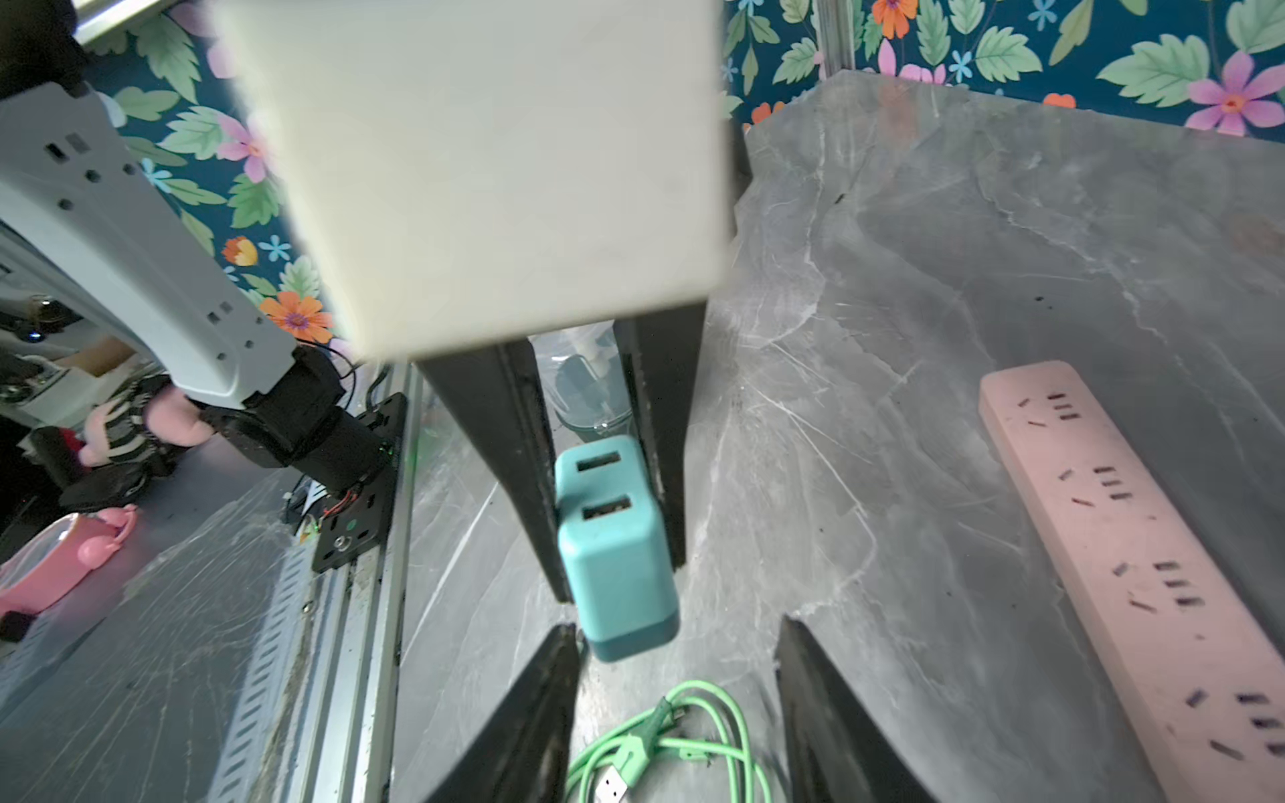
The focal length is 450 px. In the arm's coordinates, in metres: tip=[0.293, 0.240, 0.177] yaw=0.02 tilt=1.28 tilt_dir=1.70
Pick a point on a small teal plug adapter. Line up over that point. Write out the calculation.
Small teal plug adapter: at (617, 563)
Going straight down, the gripper lands at: (787, 776)
Offset right in the image ≈ -0.010 m
Offset up in the image ≈ 0.016 m
Image right, in the arm's axes = (cos(yaw), sin(yaw)) = (cos(0.02), sin(0.02)) = (1.000, 0.020)
Image up, in the arm's axes = (-sin(yaw), cos(yaw)) = (-0.020, 1.000)
Move = offset right × image right + offset up × image up = -0.010 × (1.000, 0.020) + 0.016 × (-0.020, 1.000) = (-0.010, 0.016) m
Goal = tip + move = (0.293, 0.240) + (-0.010, 0.016) = (0.283, 0.256) m
Distance to move = √((-0.010)² + 0.016²) = 0.019 m
Lined up before the move (within 0.02 m)? 0.019 < 0.02, so yes
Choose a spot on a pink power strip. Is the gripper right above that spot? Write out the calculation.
Pink power strip: at (1139, 577)
Going straight down, the gripper lands at: (787, 776)
Offset right in the image ≈ 0.156 m
Offset up in the image ≈ 0.051 m
Image right, in the arm's axes = (cos(yaw), sin(yaw)) = (cos(0.02), sin(0.02)) = (1.000, 0.020)
Image up, in the arm's axes = (-sin(yaw), cos(yaw)) = (-0.020, 1.000)
Move = offset right × image right + offset up × image up = 0.156 × (1.000, 0.020) + 0.051 × (-0.020, 1.000) = (0.155, 0.054) m
Goal = tip + move = (0.293, 0.240) + (0.155, 0.054) = (0.448, 0.294) m
Distance to move = √(0.155² + 0.054²) = 0.164 m
Lined up (within 0.02 m)? 0.164 ≥ 0.02, so no
